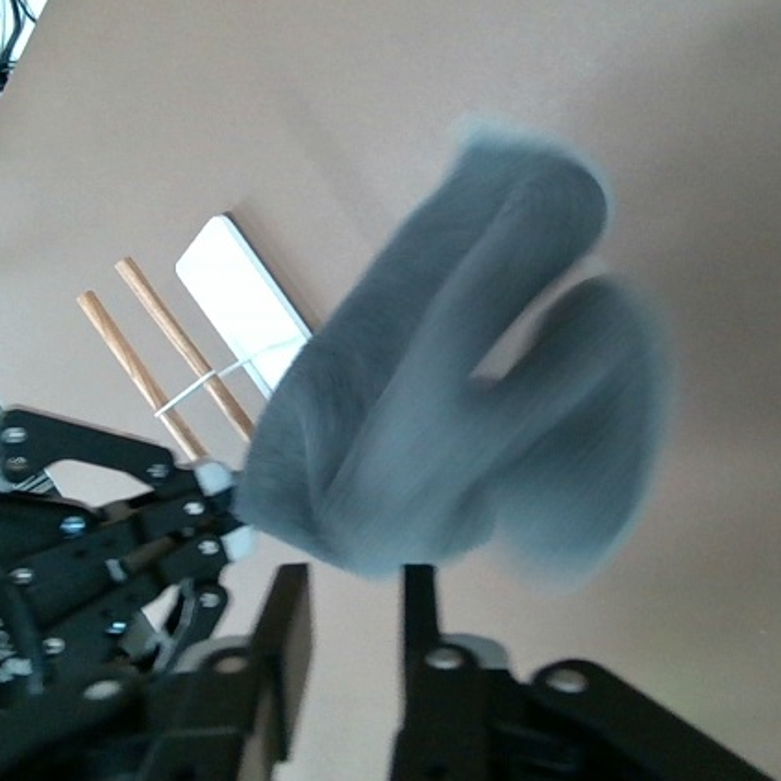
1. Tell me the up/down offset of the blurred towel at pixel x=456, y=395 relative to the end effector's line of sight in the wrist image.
0.04 metres up
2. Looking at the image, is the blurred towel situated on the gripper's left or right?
right
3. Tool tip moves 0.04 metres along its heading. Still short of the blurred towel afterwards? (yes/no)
no
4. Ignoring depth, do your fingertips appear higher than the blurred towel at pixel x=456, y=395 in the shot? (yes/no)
no
